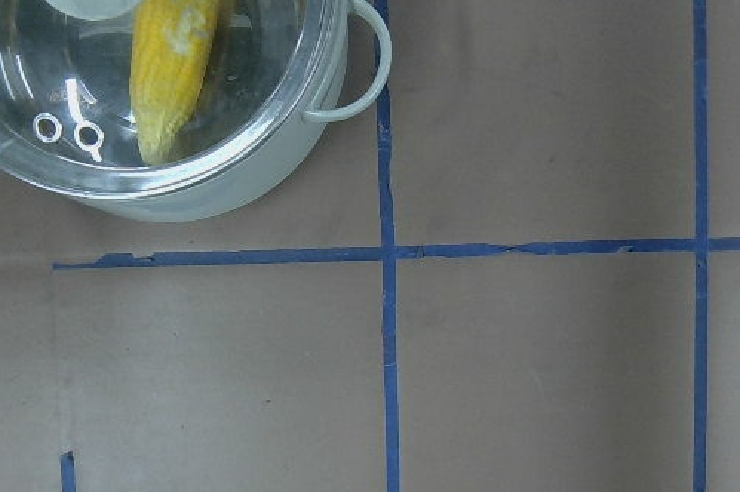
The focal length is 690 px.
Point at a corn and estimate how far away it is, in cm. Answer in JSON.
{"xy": [177, 18], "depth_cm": 40.9}
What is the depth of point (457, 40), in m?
0.506
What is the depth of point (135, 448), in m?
0.521
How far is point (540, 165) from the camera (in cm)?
51.3
